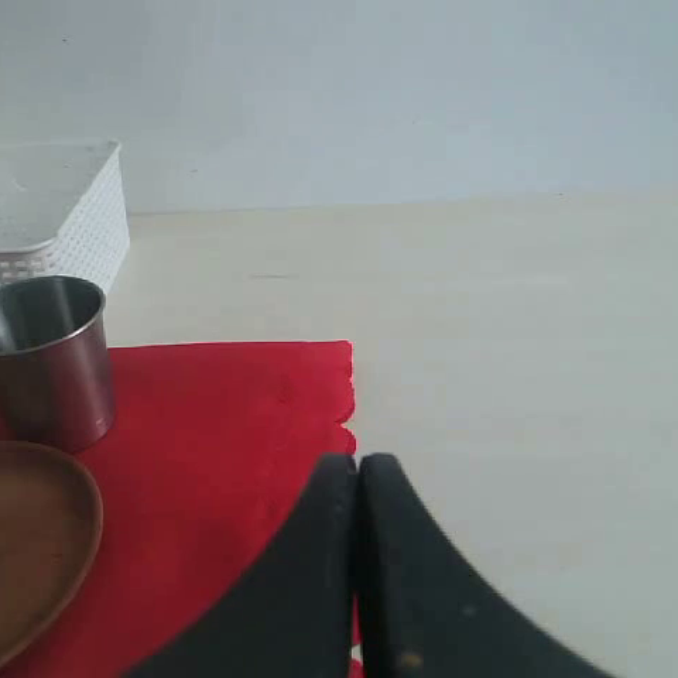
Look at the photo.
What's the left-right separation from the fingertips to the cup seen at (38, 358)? Left: 156 millimetres
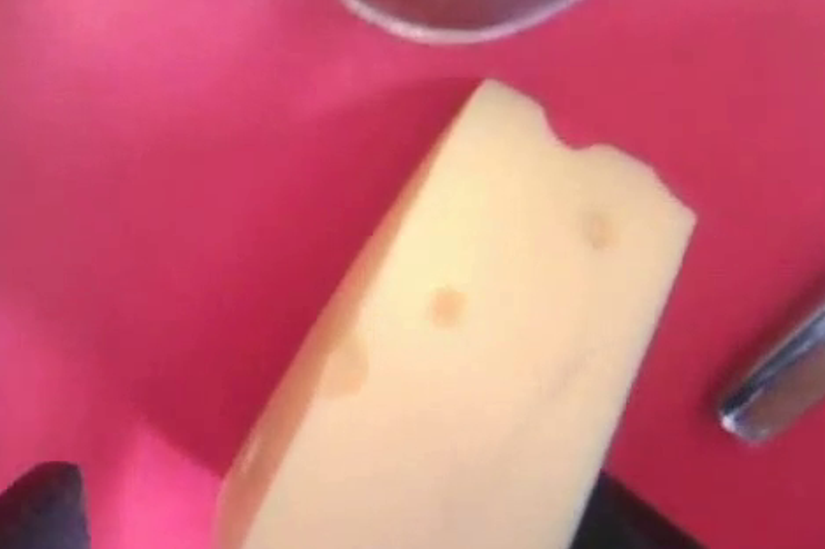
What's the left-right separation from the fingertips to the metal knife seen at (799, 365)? Right: 63 millimetres
